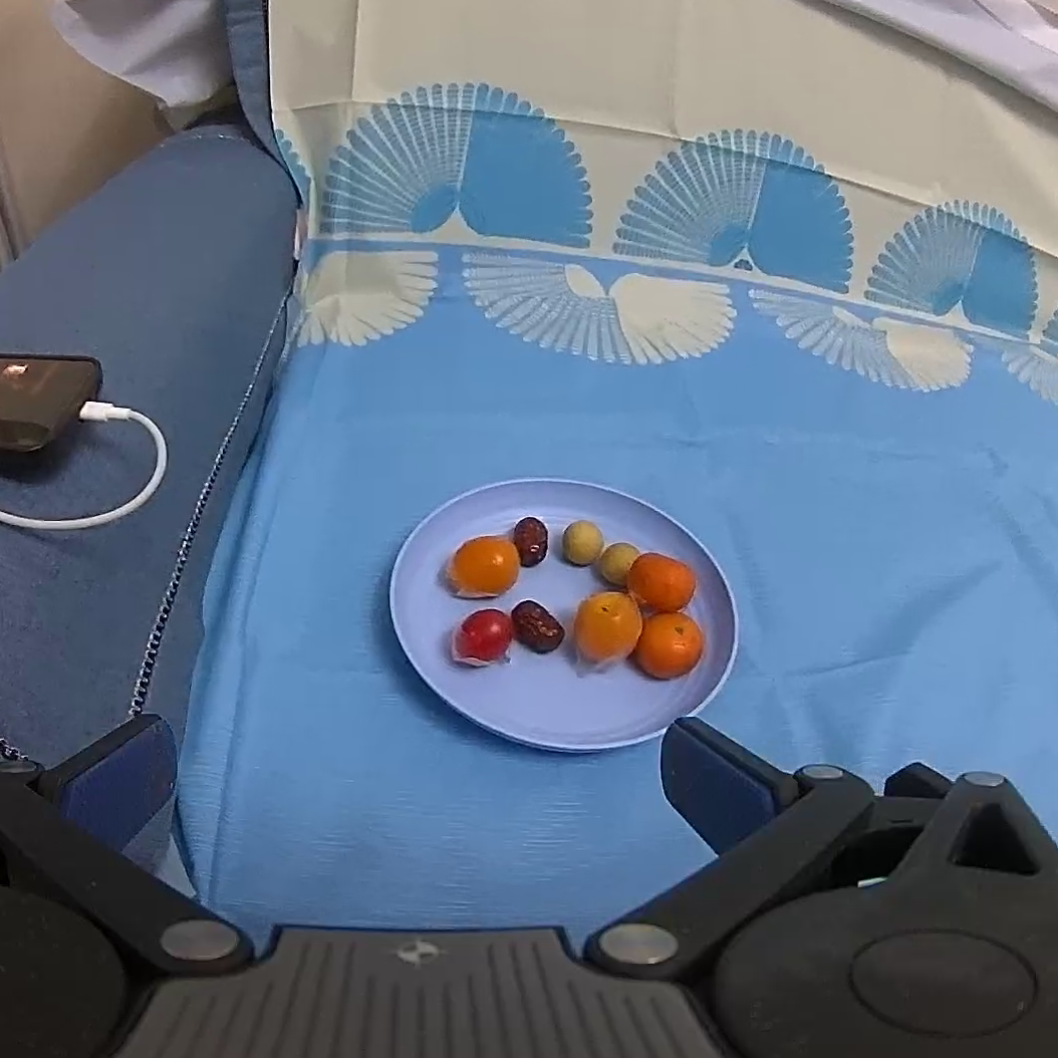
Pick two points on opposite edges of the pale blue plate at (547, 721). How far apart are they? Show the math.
Real span ~ 19.7 cm
Opposite edges: (390, 615), (735, 615)
Span in pixels = 735 - 390 = 345 px
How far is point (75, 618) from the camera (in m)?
0.29
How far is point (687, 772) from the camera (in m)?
0.12
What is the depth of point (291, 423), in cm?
54.9
